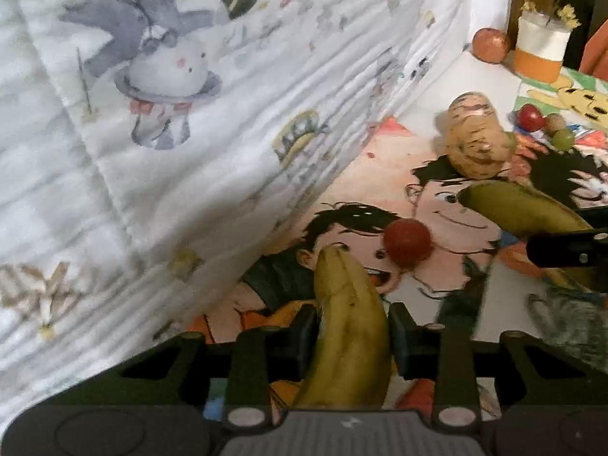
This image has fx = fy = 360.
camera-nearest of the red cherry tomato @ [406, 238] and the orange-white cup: the red cherry tomato
